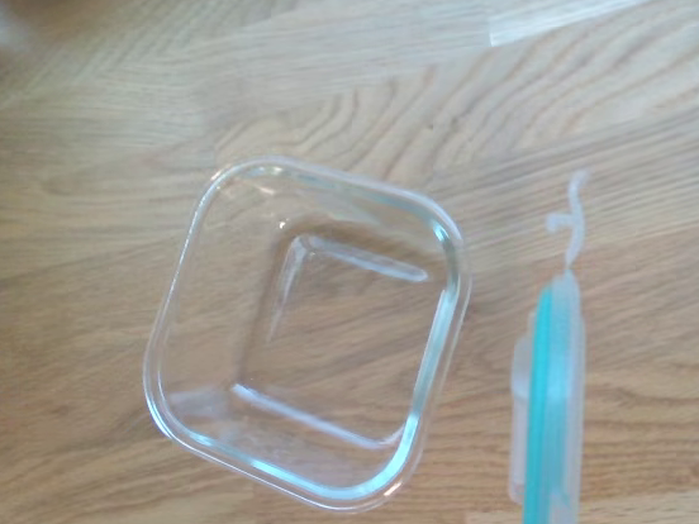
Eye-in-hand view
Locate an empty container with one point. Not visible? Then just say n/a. (308, 332)
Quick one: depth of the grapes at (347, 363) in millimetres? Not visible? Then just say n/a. n/a
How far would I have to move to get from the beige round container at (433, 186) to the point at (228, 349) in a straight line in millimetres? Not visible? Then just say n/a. n/a
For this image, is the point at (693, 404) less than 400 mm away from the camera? Yep.
